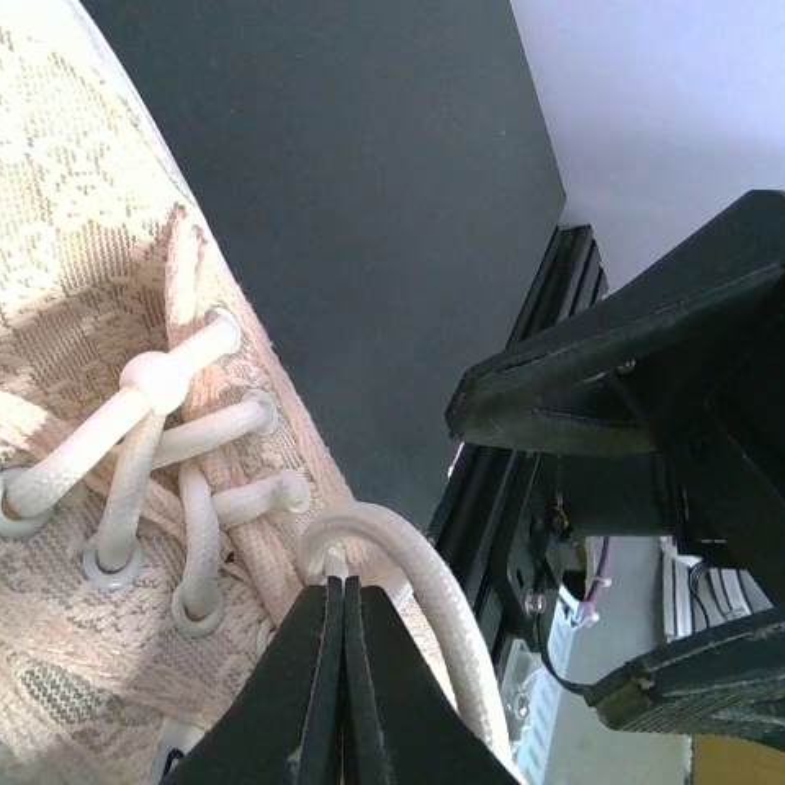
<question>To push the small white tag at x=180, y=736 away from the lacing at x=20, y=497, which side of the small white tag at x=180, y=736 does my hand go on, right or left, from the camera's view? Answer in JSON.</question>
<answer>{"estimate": "left"}</answer>
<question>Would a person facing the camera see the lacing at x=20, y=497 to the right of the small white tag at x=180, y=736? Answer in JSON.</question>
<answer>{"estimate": "yes"}</answer>
